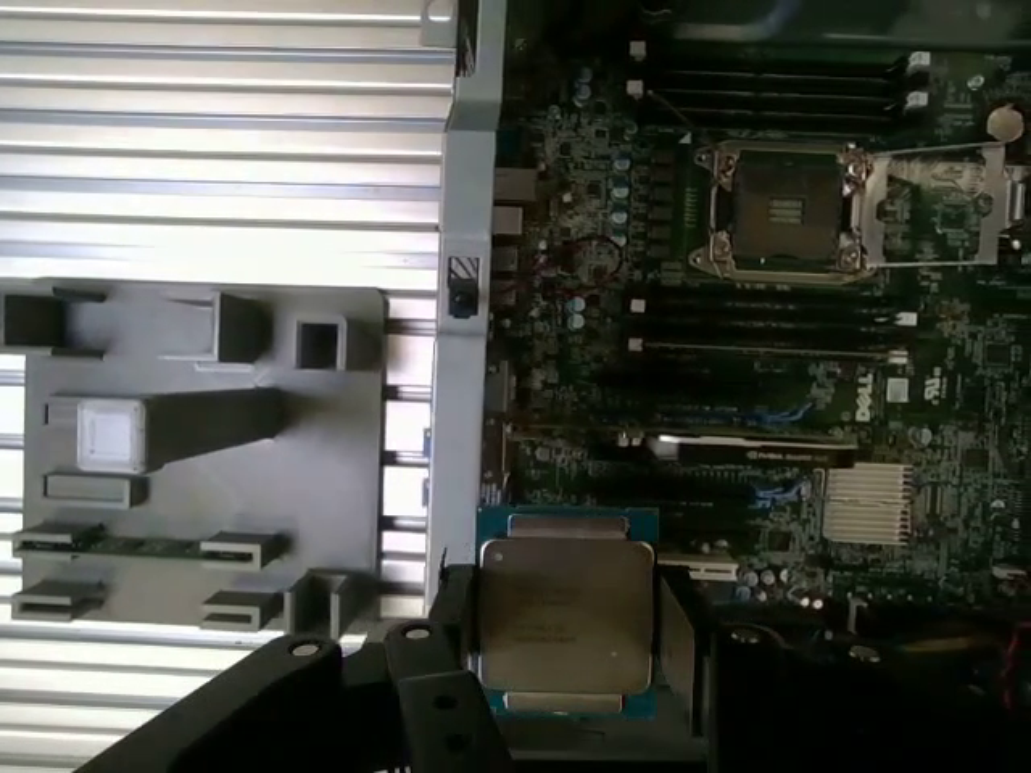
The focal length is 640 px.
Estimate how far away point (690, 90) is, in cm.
34.6
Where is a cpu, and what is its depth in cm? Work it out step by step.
Location: (564, 612)
Opposite edges: (566, 508), (566, 714)
Size in pixels = 714 − 508 = 206 px
True size ≈ 5.1 cm
Depth = focal length × true size ÷ size in pixels = 640 × 5.1 ÷ 206 = 15.8 cm
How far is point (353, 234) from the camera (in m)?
0.379
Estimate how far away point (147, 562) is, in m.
0.360
